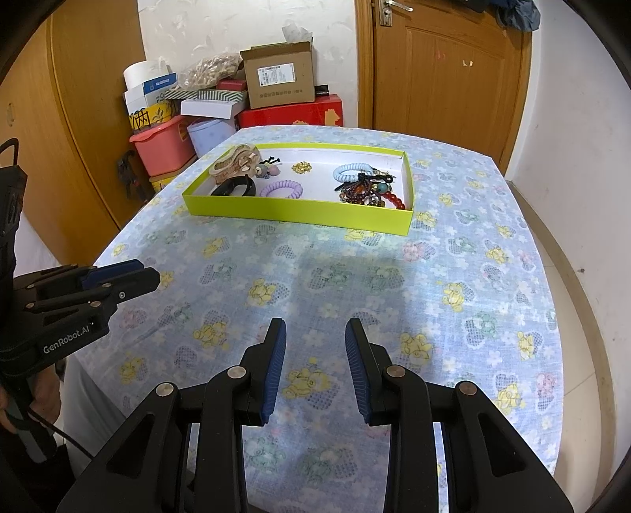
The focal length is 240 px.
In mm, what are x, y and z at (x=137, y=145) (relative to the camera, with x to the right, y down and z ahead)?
(-685, -461, 667)

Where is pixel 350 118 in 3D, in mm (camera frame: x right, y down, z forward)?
(161, -649, 932)

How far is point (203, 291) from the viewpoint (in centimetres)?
21.0

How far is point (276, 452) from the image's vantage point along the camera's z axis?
0.122 meters

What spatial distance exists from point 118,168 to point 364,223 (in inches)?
36.62

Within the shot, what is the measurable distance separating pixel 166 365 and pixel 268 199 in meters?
0.187

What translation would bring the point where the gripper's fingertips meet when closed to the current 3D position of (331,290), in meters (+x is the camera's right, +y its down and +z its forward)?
(0.013, -0.015, 0.075)

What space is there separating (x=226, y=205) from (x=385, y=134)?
359mm

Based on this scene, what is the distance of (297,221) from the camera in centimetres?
25.5

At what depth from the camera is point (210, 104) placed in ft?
2.117

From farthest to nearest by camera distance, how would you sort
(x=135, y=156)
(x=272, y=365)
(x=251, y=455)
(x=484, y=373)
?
(x=135, y=156), (x=484, y=373), (x=251, y=455), (x=272, y=365)

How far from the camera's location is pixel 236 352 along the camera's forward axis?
171mm

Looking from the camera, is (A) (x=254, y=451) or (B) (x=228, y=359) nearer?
(A) (x=254, y=451)

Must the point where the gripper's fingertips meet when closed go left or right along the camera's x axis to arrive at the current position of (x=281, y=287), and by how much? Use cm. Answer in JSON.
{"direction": "left", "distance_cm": 2.9}

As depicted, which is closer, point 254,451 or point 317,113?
point 254,451

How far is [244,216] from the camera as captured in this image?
0.270m

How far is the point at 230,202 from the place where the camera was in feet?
0.840

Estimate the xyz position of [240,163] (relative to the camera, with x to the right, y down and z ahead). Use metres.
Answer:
(-0.106, -0.146, 0.317)

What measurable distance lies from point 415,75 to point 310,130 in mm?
701

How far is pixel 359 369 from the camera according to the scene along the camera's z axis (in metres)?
0.087

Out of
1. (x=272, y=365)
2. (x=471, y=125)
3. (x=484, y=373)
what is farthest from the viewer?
(x=471, y=125)

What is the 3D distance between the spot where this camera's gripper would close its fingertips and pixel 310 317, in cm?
6.0

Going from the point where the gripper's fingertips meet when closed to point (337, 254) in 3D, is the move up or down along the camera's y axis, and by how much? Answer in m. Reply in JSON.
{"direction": "up", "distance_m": 0.046}

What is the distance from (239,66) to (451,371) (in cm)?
98.5

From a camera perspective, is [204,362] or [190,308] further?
[190,308]

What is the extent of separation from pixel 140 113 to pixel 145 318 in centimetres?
88.3

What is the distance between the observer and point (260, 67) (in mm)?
628
